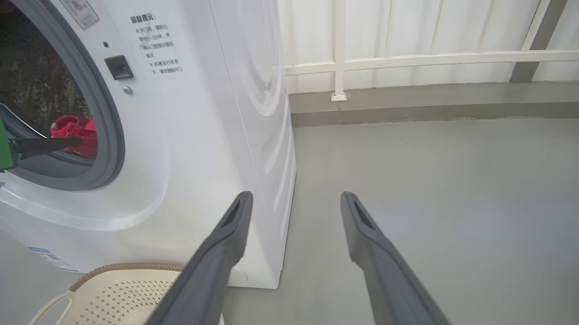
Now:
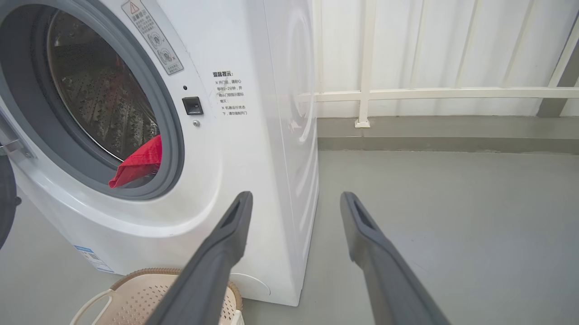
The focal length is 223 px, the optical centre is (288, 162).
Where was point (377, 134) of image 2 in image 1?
[355, 107]
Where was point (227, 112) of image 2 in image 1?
[157, 69]
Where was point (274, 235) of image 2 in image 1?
hidden
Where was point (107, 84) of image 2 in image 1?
[43, 62]
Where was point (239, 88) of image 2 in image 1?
[167, 36]
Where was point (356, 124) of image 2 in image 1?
[332, 98]
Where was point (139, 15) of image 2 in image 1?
out of view
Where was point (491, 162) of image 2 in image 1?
[466, 129]
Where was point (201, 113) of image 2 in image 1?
[130, 75]
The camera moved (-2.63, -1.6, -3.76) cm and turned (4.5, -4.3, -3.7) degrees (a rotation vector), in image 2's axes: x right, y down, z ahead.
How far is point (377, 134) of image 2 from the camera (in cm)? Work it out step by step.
Same point in image 1: (355, 107)
Lens distortion: small
Corrected for the turn = (355, 107) rotated by (-4.5, 4.3, 3.7) degrees = (375, 129)
Disparity in y = 129 - 134 = -5 px, too small to triangulate
Estimated depth ≈ 93.6 cm
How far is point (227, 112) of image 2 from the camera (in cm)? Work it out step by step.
Same point in image 1: (157, 69)
Lens distortion: small
Corrected for the turn = (157, 69) rotated by (-4.5, 4.3, 3.7) degrees = (187, 85)
Disparity in x = 187 - 227 = -40 px
Pixels from centre = 187 - 288 = -101 px
Depth = (focal length × move right - pixels from centre × move ahead) / disparity = (223 × (-2.63) - (-101) × (-3.76)) / (-40) = (-586.49 - 379.76) / (-40) = -966.25 / (-40) = 24.2 cm
